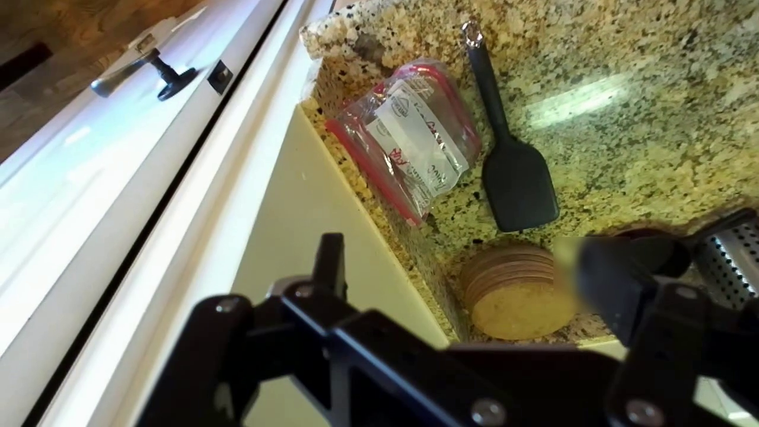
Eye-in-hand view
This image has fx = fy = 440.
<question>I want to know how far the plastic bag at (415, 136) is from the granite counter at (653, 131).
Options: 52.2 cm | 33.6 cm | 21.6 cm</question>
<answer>33.6 cm</answer>
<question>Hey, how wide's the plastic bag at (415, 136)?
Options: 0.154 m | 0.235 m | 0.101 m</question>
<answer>0.154 m</answer>
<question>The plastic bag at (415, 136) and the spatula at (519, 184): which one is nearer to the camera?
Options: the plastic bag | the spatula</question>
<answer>the plastic bag</answer>
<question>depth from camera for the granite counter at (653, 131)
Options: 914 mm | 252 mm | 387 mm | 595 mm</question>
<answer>595 mm</answer>
